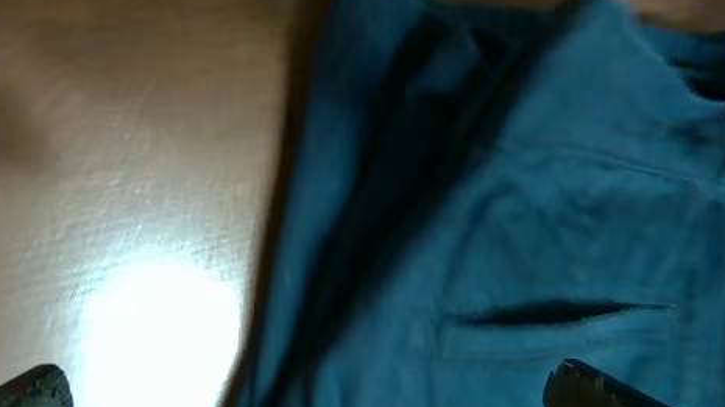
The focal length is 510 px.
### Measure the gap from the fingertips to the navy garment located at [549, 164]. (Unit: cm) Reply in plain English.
From the fingertips, the distance to the navy garment located at [549, 164] comes to 12.8 centimeters.

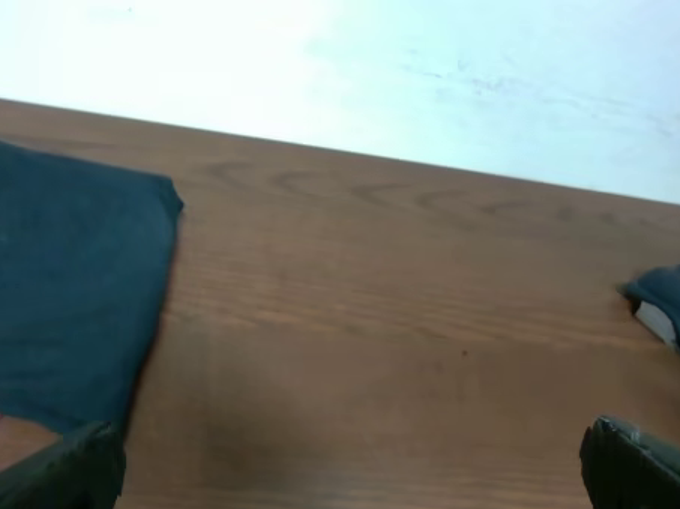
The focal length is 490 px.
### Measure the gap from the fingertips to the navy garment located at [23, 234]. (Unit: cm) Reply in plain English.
From the fingertips, the distance to the navy garment located at [23, 234] comes to 41.3 centimeters.

